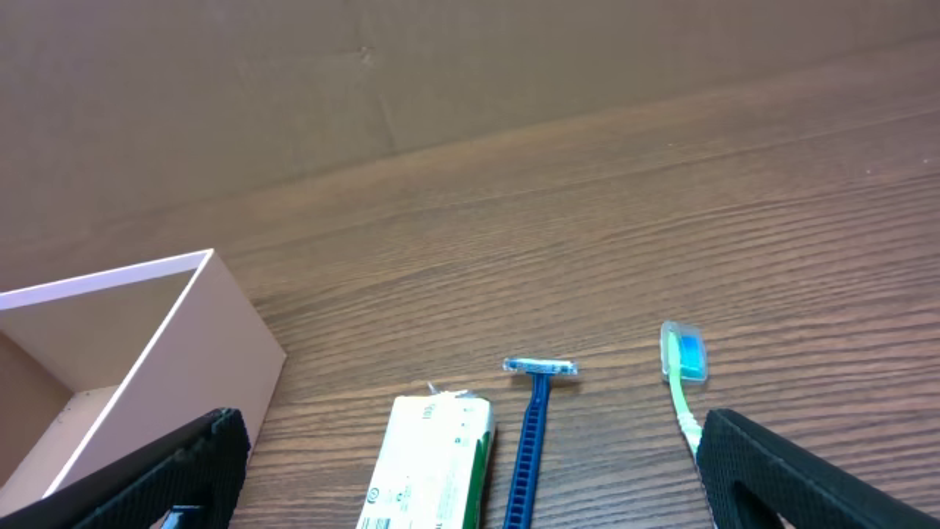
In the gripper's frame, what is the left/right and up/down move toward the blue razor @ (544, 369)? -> right: 4.6 cm, then down: 10.5 cm
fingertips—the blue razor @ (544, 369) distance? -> 19.7 cm
